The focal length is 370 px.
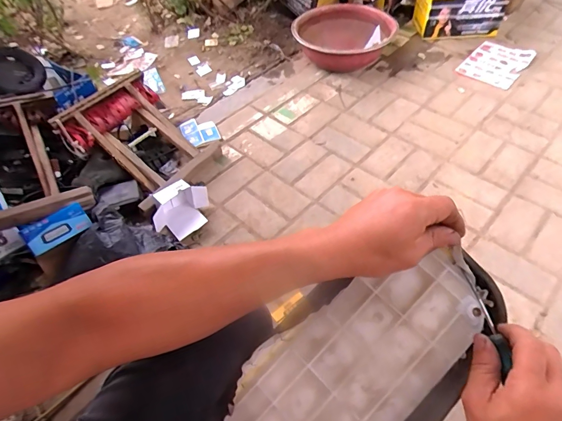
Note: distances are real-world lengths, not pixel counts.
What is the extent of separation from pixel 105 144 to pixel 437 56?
4.173ft

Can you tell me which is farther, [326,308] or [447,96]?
[447,96]

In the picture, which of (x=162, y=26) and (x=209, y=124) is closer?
(x=209, y=124)

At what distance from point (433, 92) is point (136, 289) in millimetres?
1336

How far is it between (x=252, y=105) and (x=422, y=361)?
3.835ft

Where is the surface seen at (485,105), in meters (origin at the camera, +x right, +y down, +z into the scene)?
(0.711, -0.367, 1.274)

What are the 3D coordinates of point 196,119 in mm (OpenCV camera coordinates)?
(-301, -327, 1315)

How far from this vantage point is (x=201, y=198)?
1.043 m

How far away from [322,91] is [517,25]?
93.5 centimetres

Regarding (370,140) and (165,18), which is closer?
(370,140)

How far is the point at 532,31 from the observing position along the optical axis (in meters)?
1.536

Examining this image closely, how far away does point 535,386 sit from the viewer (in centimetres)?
27.4

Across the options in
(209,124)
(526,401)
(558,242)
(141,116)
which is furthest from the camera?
(209,124)

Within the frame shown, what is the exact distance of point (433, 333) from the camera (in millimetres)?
349

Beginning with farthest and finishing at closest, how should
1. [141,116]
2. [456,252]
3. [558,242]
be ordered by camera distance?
[141,116], [558,242], [456,252]

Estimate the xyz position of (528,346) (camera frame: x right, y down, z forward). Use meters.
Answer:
(0.196, 0.108, 0.291)

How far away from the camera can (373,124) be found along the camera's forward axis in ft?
4.098

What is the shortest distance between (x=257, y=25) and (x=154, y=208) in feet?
3.855

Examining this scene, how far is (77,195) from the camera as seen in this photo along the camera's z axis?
3.080ft

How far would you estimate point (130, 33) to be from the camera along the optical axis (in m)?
1.827

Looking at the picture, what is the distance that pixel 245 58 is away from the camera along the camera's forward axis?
1581mm

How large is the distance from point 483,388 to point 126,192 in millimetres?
955

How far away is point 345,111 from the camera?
50.95 inches
